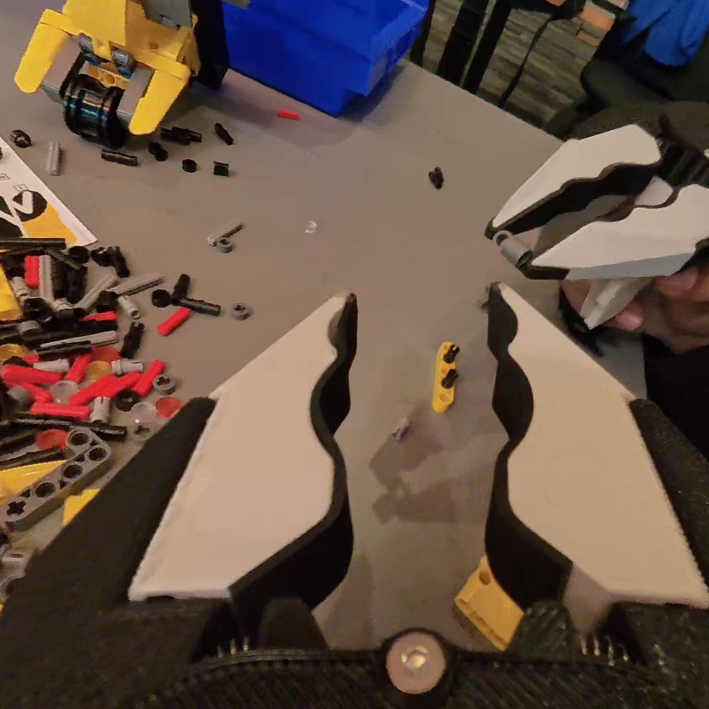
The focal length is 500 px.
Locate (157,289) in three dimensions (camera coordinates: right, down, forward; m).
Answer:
(-0.083, -0.030, 0.235)

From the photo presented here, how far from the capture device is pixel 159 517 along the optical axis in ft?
0.252

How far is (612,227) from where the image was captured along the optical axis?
0.165 metres

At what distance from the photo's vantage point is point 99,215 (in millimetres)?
255

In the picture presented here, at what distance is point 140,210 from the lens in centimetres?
26.4

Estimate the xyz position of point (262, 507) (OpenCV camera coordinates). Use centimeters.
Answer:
(-1.2, 2.2, 7.6)

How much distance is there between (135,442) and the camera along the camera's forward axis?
0.186 m

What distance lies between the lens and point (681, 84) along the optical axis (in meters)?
1.745

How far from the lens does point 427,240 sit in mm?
318

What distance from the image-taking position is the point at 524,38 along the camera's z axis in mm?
3666

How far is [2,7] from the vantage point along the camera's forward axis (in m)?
0.352

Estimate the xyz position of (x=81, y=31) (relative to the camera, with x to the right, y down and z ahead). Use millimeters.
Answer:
(-129, -159, 264)
